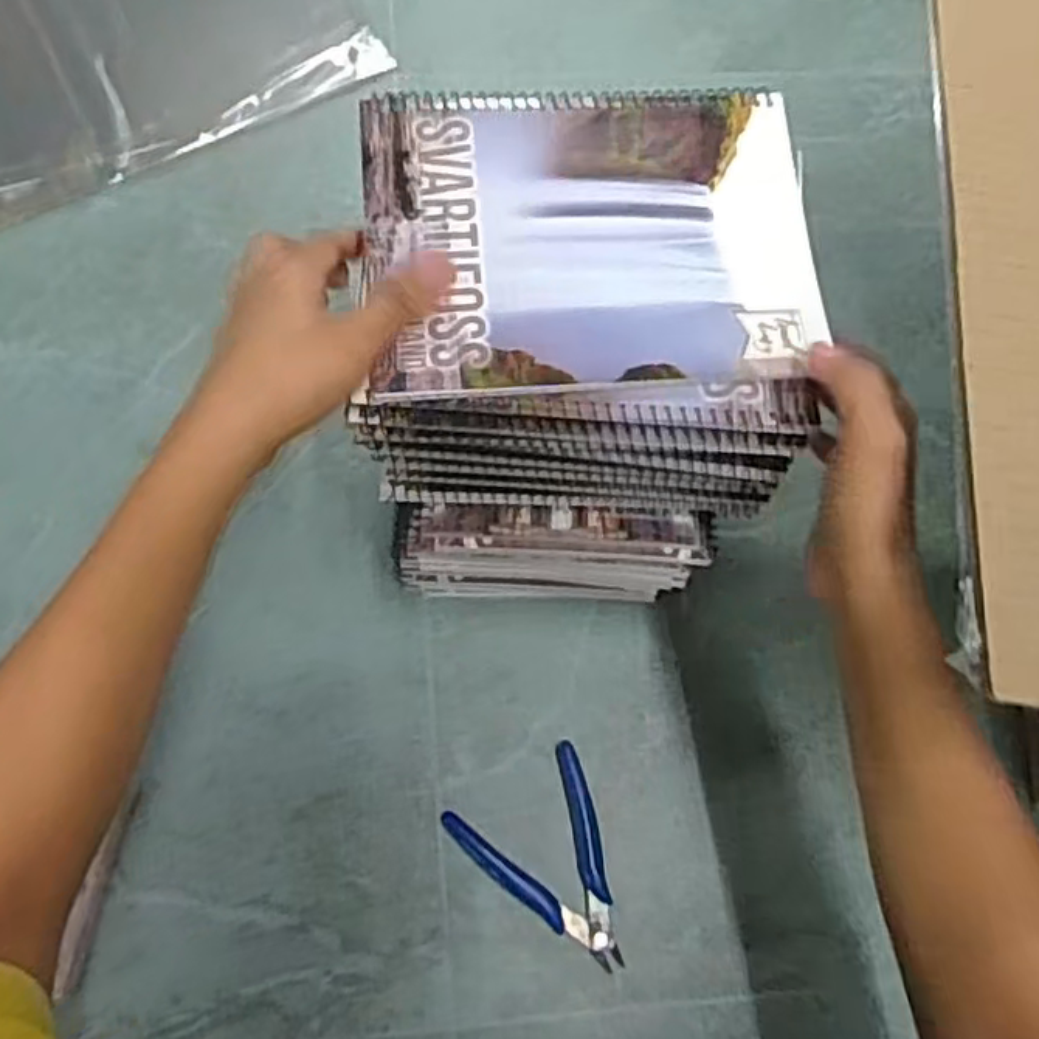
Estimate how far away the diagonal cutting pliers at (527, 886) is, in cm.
54.3
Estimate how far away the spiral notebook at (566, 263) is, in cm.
41.6
